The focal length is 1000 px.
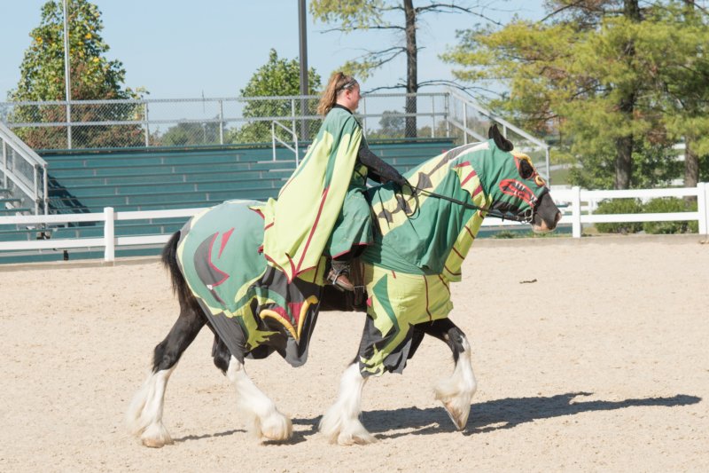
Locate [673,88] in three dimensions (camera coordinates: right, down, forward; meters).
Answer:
(8.31, -3.85, 26.11)

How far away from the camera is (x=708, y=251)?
16562 mm

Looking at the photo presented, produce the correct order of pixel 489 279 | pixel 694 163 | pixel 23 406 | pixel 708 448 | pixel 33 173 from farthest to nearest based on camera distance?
pixel 694 163
pixel 33 173
pixel 489 279
pixel 23 406
pixel 708 448

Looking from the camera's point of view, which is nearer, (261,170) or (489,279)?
(489,279)

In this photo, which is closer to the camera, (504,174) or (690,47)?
(504,174)

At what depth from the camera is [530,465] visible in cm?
532

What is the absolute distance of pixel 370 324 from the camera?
5.89 metres

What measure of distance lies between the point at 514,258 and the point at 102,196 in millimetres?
10324

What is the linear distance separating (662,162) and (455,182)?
117ft

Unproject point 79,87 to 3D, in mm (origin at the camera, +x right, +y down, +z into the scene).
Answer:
(-10623, -5747, 38750)

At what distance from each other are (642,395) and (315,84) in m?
32.8

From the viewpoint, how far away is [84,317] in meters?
11.7

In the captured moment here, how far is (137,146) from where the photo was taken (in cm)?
2406

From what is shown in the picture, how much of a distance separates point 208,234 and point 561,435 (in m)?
2.42

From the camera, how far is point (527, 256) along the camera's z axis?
55.6 ft

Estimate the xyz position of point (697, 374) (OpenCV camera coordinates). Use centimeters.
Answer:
(259, 104, 757)

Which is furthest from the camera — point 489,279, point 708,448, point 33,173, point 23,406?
point 33,173

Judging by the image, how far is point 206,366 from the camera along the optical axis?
8.59 metres

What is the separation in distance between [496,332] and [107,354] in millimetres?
3727

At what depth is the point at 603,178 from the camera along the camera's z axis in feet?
135

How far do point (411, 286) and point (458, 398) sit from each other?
0.77m

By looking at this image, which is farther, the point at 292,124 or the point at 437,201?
the point at 292,124

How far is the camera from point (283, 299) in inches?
232
